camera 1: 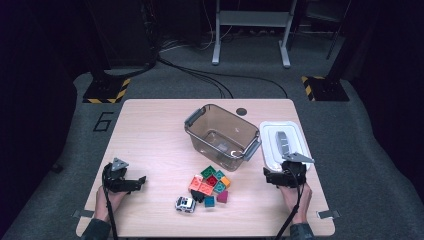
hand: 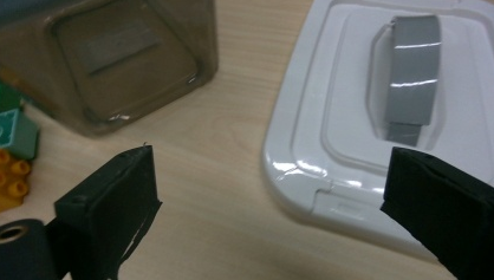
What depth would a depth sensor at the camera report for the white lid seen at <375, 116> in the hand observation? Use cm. 17.0 centimeters
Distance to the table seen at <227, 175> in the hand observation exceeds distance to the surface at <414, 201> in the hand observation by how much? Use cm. 8.9 centimeters
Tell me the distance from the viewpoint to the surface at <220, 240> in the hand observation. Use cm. 14.6 centimeters
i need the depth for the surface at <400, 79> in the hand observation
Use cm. 15.8 centimeters
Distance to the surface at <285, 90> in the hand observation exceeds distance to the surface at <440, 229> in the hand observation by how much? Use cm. 11.7 centimeters
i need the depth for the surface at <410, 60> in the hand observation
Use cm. 15.8 centimeters
